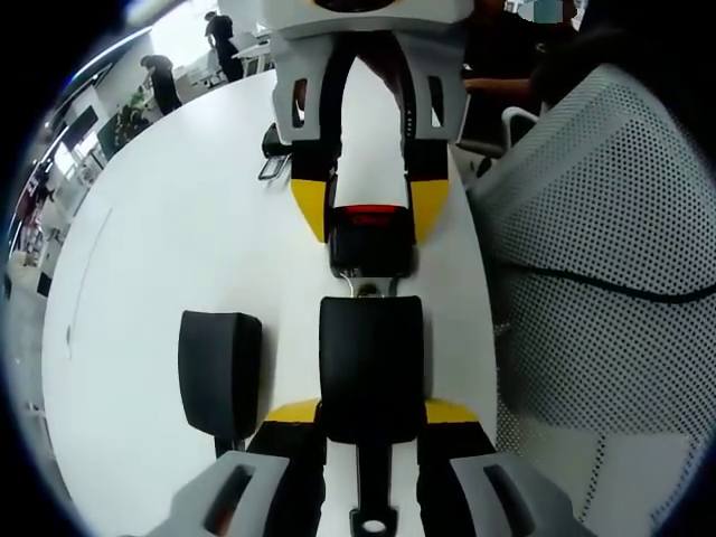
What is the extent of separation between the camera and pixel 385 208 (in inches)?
5.36

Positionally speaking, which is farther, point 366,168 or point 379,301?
point 366,168

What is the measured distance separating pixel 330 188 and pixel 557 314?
0.516ft

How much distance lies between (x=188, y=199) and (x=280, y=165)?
11.4 centimetres

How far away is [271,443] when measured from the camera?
0.208 feet

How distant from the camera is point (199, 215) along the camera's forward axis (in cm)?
17.8

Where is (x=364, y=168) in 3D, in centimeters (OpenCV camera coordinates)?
(-0.4, -10.1, 18.8)

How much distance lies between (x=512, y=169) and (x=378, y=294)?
0.138m

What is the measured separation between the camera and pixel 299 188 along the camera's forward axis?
12.0cm

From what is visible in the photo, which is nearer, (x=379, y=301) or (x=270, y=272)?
(x=379, y=301)

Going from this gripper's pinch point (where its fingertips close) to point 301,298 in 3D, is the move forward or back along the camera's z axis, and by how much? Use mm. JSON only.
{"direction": "forward", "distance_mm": 30}

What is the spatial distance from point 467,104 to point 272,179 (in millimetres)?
170

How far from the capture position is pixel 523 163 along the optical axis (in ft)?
0.428

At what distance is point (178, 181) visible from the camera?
0.671 ft

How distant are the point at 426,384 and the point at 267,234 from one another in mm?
150

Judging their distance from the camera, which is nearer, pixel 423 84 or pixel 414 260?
pixel 423 84

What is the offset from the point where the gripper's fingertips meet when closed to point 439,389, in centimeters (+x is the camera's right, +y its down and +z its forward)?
(3.7, 0.2, 0.7)

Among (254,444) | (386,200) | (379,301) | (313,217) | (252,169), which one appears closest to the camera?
(254,444)

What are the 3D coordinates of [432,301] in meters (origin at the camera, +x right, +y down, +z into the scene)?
(0.039, 0.010, 0.143)

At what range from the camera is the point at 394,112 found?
23.0 cm

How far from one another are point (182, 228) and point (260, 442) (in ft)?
0.691

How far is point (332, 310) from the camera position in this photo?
10.8cm

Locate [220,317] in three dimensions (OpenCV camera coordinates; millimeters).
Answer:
(-79, 17, 108)

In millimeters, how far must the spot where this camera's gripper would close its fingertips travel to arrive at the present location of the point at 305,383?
41

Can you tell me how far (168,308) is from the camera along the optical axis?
144 millimetres

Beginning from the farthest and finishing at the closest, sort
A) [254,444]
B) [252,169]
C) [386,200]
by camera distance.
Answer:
1. [252,169]
2. [386,200]
3. [254,444]

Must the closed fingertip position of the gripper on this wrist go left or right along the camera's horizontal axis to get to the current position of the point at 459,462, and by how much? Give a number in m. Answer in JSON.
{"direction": "right", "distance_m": 0.023}
